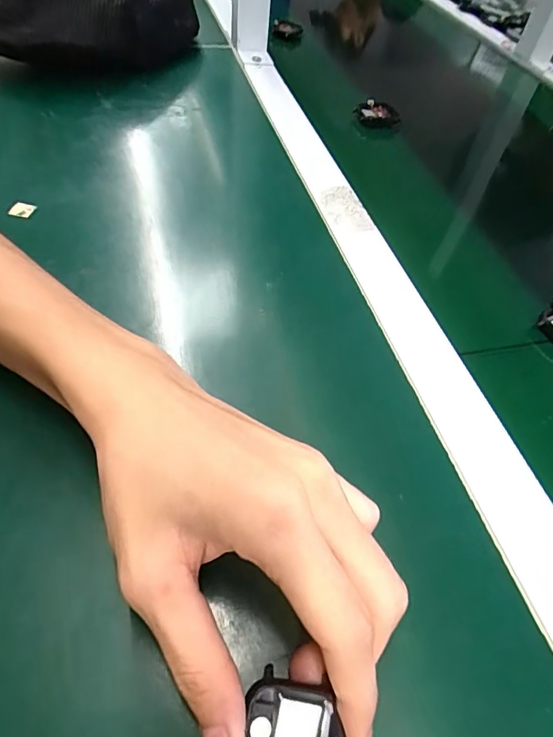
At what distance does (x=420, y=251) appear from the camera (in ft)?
3.144

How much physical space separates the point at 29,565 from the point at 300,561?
13.0 centimetres

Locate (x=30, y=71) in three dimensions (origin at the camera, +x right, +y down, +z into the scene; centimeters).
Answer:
(-26.8, -32.3, 49.5)

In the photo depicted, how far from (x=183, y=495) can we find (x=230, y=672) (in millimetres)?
61

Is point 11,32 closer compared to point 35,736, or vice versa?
point 35,736

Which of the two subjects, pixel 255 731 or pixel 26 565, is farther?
pixel 26 565

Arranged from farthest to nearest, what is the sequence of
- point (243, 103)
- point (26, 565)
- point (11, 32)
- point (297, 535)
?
point (243, 103), point (11, 32), point (26, 565), point (297, 535)

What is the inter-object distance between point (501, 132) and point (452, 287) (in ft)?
1.091

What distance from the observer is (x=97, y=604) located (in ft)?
0.621

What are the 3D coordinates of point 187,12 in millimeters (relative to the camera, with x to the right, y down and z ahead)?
(-108, -433, 554)

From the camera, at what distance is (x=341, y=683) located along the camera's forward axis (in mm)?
148

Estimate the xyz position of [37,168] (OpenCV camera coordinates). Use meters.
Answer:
(-0.211, -0.176, 0.401)

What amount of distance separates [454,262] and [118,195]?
817 millimetres

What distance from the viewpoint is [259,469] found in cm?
15.6

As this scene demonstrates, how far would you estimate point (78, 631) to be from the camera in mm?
184

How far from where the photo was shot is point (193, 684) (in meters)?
0.150

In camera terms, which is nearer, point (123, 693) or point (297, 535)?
point (297, 535)

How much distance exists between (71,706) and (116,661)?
0.020 metres

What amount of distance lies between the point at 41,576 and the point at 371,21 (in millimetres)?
2007

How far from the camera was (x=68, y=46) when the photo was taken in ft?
1.543

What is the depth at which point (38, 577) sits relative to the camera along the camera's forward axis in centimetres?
19.6

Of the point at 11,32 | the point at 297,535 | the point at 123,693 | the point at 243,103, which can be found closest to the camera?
the point at 297,535

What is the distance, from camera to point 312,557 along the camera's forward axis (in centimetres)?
14.6
